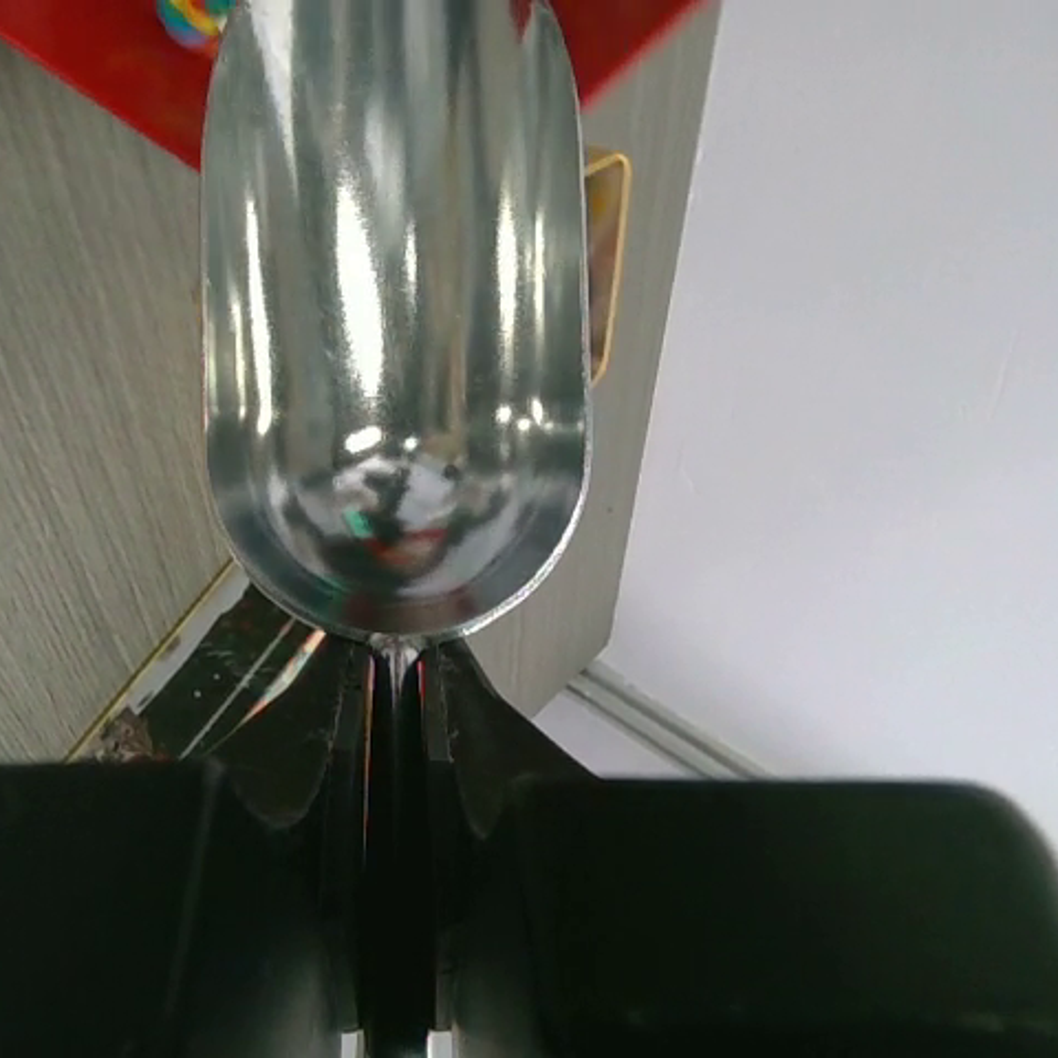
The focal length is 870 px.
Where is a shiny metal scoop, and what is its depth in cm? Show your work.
Location: (395, 298)
Edge pixels: (206, 324), (585, 316)
Apparent size = sqrt((585 - 206)**2 + (324 - 316)**2) = 379 px
True size ~ 5.4 cm
Depth = focal length * true size / apparent size = 870 * 5.4 / 379 = 12.4 cm
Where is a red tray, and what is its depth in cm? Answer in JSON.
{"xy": [111, 45], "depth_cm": 19.9}
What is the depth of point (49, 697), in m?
0.327
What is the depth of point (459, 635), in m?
0.126
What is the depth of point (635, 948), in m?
0.031
